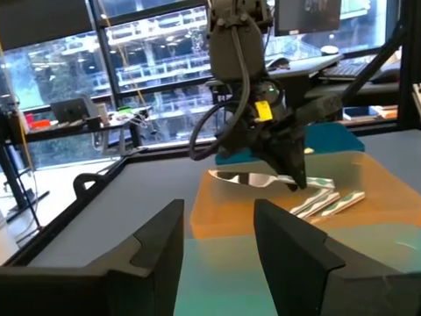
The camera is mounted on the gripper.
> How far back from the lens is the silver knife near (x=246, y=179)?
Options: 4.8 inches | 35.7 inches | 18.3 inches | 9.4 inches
18.3 inches
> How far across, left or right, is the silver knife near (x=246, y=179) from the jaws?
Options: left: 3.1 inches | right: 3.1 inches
right: 3.1 inches
